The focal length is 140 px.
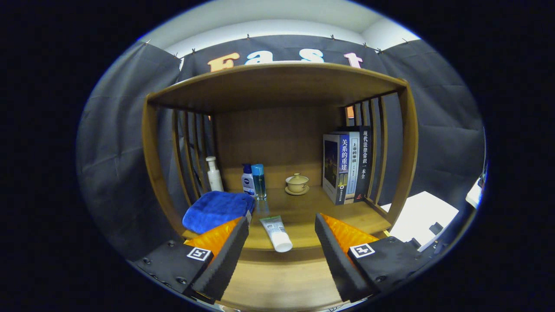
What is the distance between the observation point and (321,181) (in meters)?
0.573

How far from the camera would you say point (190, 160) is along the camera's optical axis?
358mm

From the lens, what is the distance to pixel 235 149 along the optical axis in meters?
0.551

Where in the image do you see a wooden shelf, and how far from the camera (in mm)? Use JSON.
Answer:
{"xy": [277, 85], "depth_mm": 264}

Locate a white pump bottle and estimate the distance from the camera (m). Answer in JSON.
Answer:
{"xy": [213, 174], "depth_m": 0.448}

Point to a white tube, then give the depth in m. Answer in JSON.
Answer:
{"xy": [275, 234], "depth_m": 0.260}

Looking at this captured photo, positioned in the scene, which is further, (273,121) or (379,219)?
(273,121)

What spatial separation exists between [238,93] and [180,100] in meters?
0.150

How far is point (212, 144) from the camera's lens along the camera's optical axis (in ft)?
1.654

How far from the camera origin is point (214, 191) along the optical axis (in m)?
0.401

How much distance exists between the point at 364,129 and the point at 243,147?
440mm

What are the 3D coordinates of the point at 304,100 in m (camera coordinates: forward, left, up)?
(0.409, -0.073, 0.223)

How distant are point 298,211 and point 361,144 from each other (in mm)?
288

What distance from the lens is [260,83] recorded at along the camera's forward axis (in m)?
0.246

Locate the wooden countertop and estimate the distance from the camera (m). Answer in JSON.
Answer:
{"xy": [303, 212], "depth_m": 0.386}

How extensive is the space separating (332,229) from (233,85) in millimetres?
314

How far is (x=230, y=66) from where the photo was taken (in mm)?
687

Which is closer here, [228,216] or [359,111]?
[228,216]

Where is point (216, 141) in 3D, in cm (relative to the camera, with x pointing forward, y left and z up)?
(53.6, 26.7, 9.8)

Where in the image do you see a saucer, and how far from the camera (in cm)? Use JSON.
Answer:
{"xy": [297, 192], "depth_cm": 49.3}

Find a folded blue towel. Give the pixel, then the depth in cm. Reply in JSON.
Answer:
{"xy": [216, 210], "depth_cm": 31.5}

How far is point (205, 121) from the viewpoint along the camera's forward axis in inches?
17.71

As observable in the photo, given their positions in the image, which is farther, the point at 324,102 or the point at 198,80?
the point at 324,102
